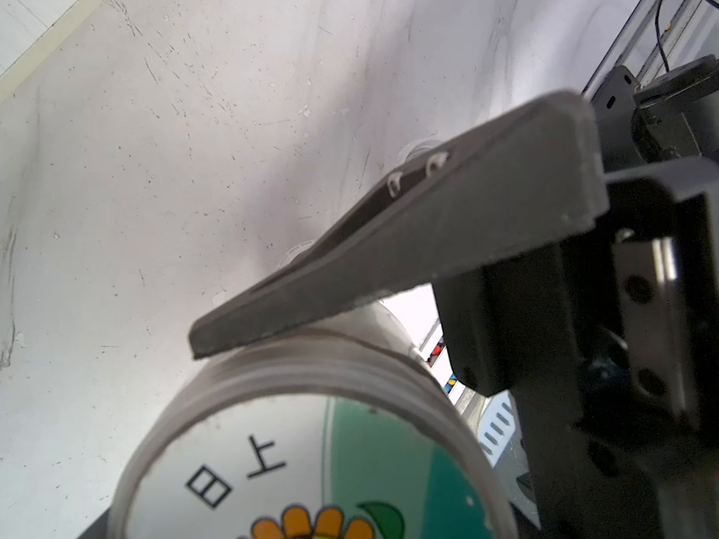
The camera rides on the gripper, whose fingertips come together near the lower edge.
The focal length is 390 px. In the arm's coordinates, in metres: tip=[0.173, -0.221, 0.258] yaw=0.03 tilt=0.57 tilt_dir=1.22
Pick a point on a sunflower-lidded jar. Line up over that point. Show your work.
Sunflower-lidded jar: pixel (313, 515)
Spot straight below the gripper: (314, 522)
Error right in the picture ≈ -0.005 m
Error up in the picture ≈ 0.010 m
Picture right, in the arm's axes = (cos(yaw), sin(yaw)) = (cos(0.03), sin(0.03)) = (1.000, 0.030)
Picture up, in the arm's axes = (-sin(yaw), cos(yaw)) = (-0.030, 1.000)
Move = error right × picture right + error up × picture up = -0.005 × (1.000, 0.030) + 0.010 × (-0.030, 1.000) = (-0.005, 0.010) m
New position = tip + move = (0.173, -0.221) + (-0.005, 0.010) = (0.168, -0.211) m
Length of the move = √((-0.005)² + 0.010²) = 0.011 m
Lined up before moving (within 0.02 m)? 0.011 < 0.02, so yes
